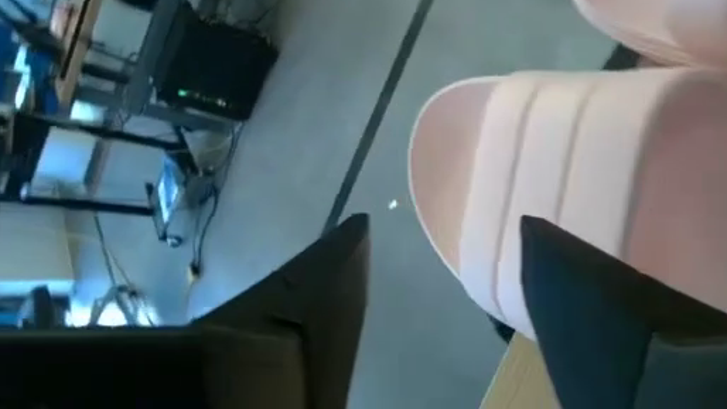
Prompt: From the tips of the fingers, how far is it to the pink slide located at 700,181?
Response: 84 millimeters

